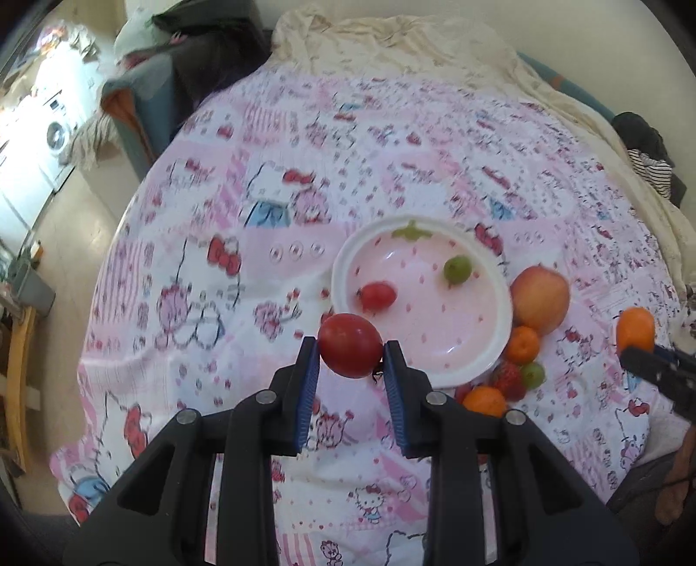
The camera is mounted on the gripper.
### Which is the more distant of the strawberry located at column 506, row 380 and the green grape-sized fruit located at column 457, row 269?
The green grape-sized fruit

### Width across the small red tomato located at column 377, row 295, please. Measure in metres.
Approx. 0.038 m

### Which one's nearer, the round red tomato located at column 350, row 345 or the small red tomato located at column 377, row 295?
The round red tomato

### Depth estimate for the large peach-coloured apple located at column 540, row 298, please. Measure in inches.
Approx. 9.0 in

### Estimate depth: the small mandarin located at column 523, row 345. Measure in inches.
Approx. 9.0 in

